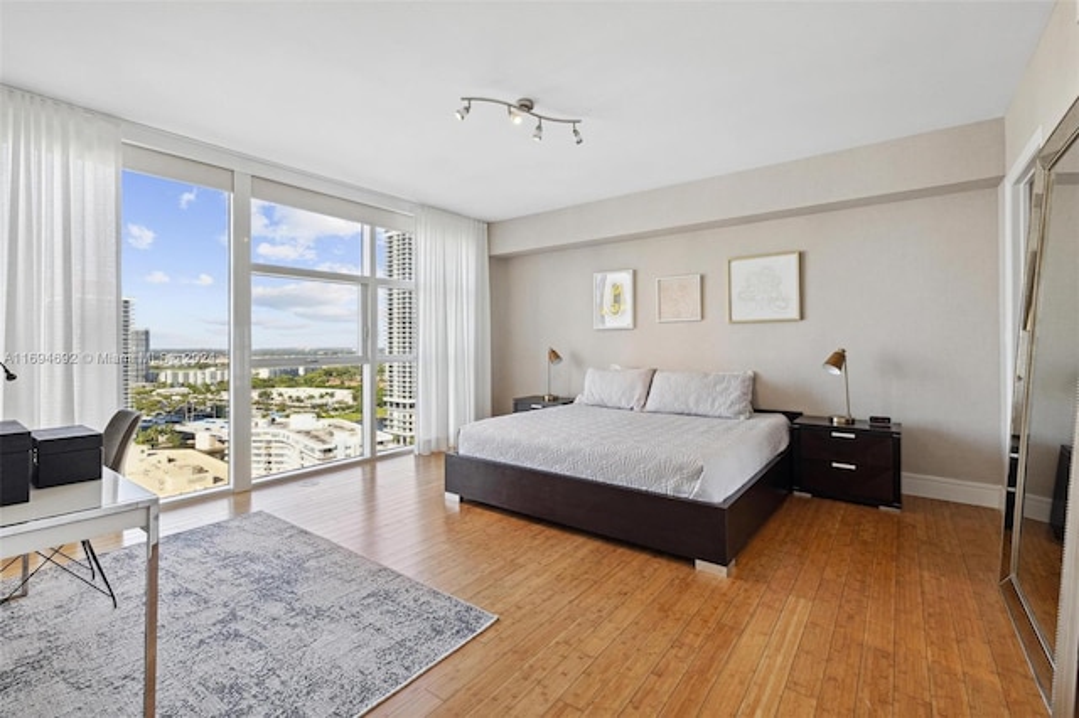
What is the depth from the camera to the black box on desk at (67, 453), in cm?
148.3
